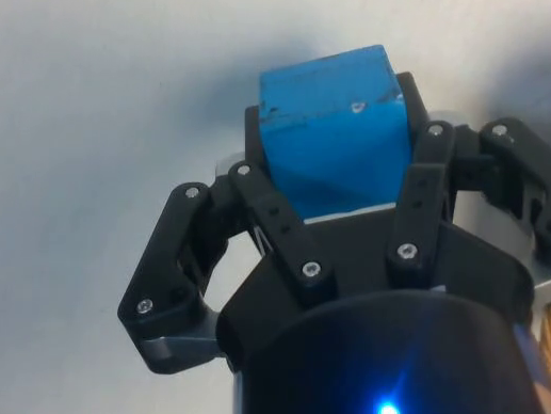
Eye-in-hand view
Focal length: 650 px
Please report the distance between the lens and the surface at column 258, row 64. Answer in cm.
30.3 cm.
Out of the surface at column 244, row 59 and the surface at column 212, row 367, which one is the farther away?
The surface at column 212, row 367.
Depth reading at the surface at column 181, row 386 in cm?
43.9 cm.
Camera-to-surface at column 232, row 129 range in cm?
32.3 cm.
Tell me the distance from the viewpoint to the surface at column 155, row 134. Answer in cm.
32.4 cm.
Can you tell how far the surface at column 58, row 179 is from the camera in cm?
33.8 cm.
